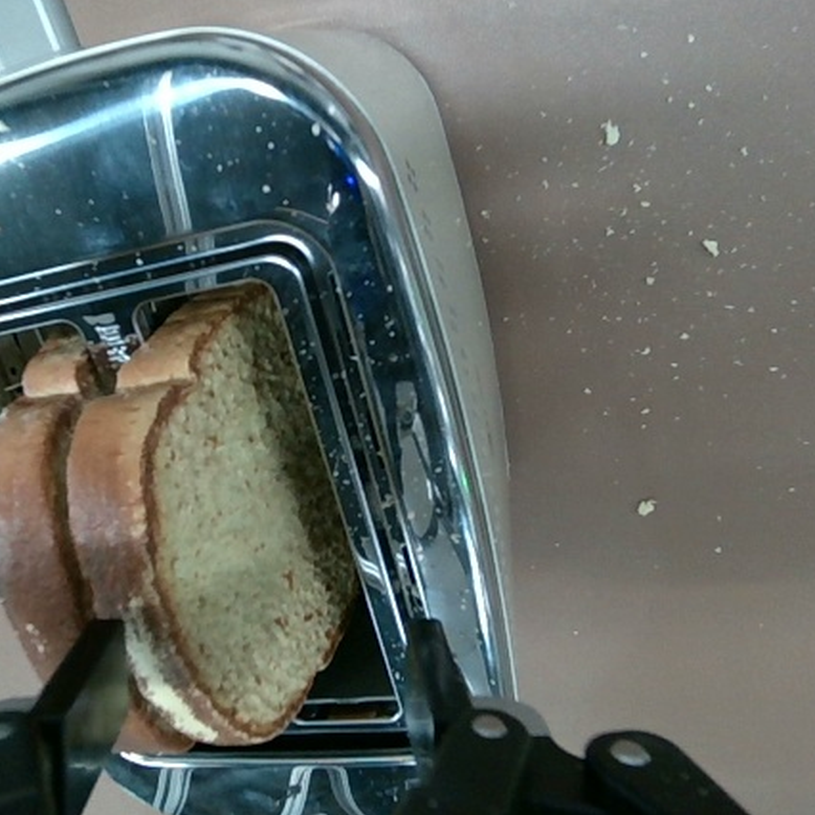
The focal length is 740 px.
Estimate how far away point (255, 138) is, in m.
0.155
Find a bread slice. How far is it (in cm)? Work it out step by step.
Pixel: (203, 507)
Edge pixels: (150, 338), (269, 736)
Apparent size = sqrt((269 - 150)**2 + (736 - 338)**2) = 415 px
Real size ~ 10.2 cm
Depth = focal length * real size / apparent size = 740 * 10.2 / 415 = 18.2 cm
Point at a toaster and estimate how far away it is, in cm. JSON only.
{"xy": [110, 182], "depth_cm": 16.5}
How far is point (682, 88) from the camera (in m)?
0.295
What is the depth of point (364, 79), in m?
0.188
